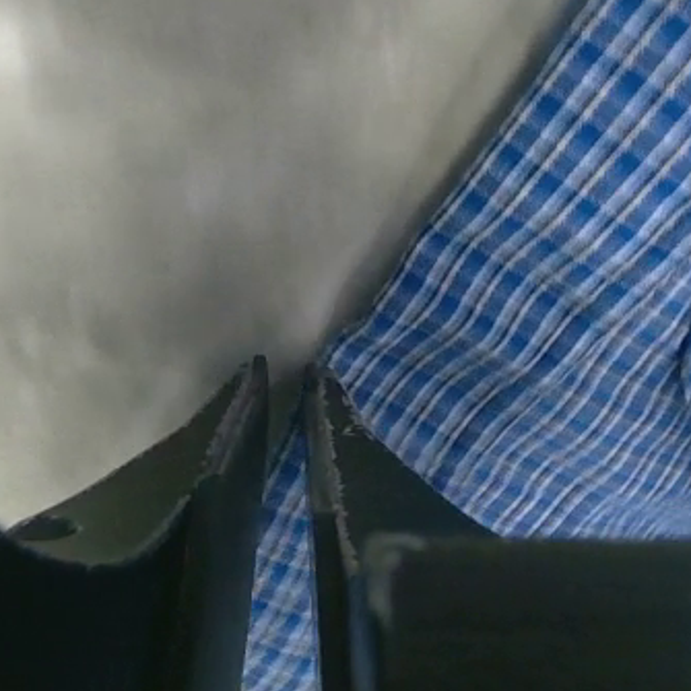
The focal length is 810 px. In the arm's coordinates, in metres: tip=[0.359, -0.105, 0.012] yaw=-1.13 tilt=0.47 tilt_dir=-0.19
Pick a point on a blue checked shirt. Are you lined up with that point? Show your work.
Blue checked shirt: at (681, 314)
Where the gripper would land: (278, 371)
Gap right in the image ≈ 0.072 m
Gap up in the image ≈ 0.011 m
Image right, in the arm's axes = (cos(yaw), sin(yaw)) = (cos(-1.13), sin(-1.13)) = (0.427, -0.904)
Image up, in the arm's axes = (-sin(yaw), cos(yaw)) = (0.904, 0.427)
Move = gap right × image right + gap up × image up = 0.072 × (0.427, -0.904) + 0.011 × (0.904, 0.427) = (0.041, -0.060) m
Target = tip + move = (0.359, -0.105) + (0.041, -0.060) = (0.400, -0.165) m
Distance to move = √(0.041² + (-0.060)²) = 0.073 m
Lined up (within 0.02 m)? 0.073 ≥ 0.02, so no
